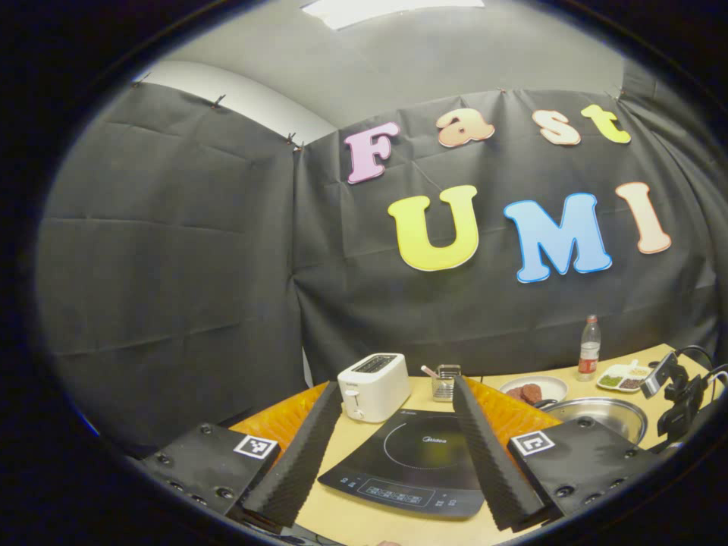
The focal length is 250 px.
**Is the distance from the camera to the spot at (495, 312) greater than the distance to the spot at (365, 136)? Yes or no?**
no

**Let me know the depth of the spot at (379, 297).**
The z-distance from the camera to the spot at (379, 297) is 943 mm.

**Could you figure out which of the spot at (426, 193) and the spot at (488, 392) is farther away?**
Depth comparison of the spot at (426, 193) and the spot at (488, 392): the farther is the spot at (426, 193).

**Which one is closer up, the spot at (459, 155) or the spot at (305, 305)?**
When the spot at (459, 155) and the spot at (305, 305) are compared by distance to the camera, the closer is the spot at (459, 155).

**What distance is there between the spot at (379, 297) and the spot at (305, 305)?**
A string stretched from the spot at (379, 297) to the spot at (305, 305) would measure 368 mm.

**What distance separates the spot at (495, 312) from the spot at (459, 155)?**
Measured point to point, the spot at (495, 312) and the spot at (459, 155) are 717 mm apart.

